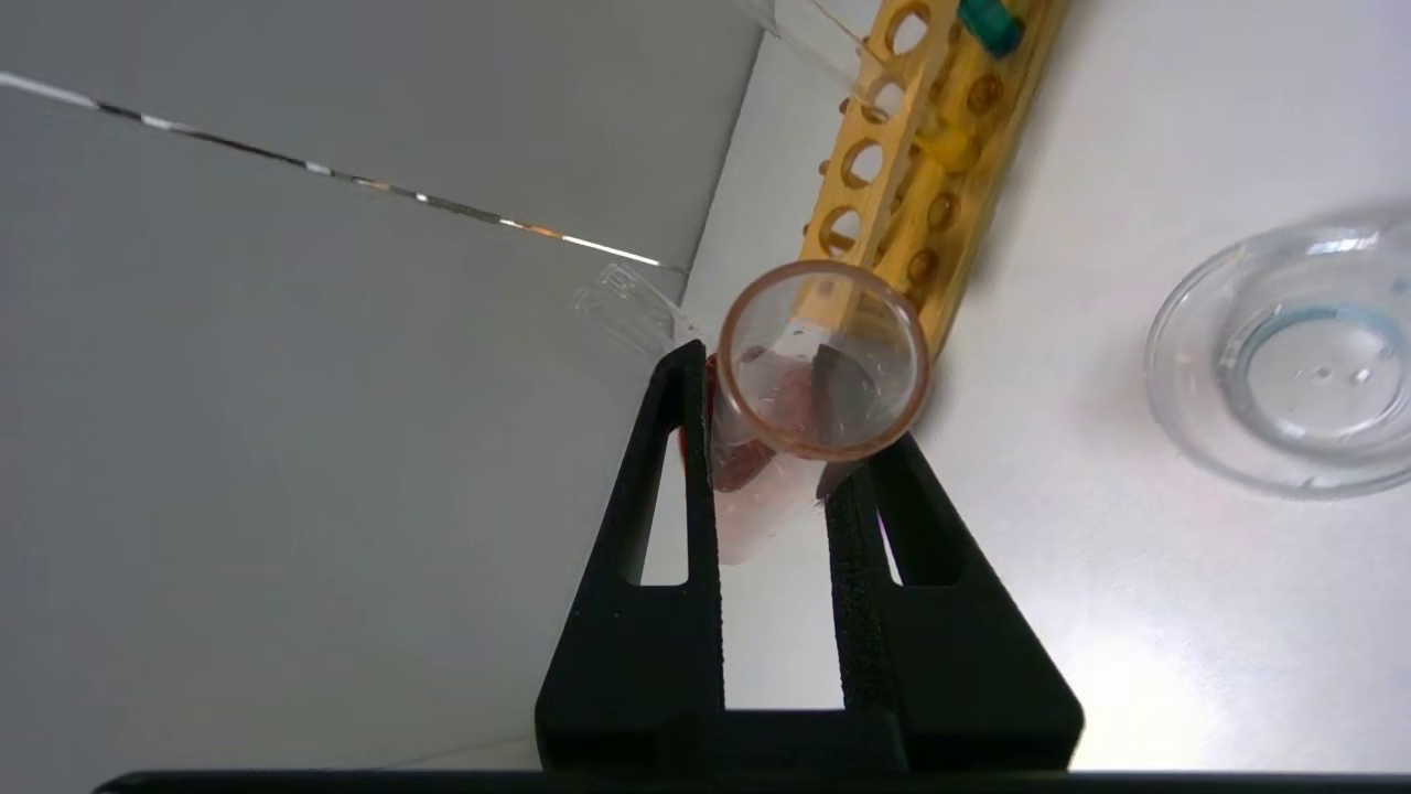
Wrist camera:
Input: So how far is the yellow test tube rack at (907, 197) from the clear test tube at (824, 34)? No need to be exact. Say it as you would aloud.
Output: fifteen centimetres
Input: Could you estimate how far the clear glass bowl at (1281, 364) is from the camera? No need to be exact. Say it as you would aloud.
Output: twenty-six centimetres
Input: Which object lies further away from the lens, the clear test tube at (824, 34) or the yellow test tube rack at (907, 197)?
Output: the clear test tube
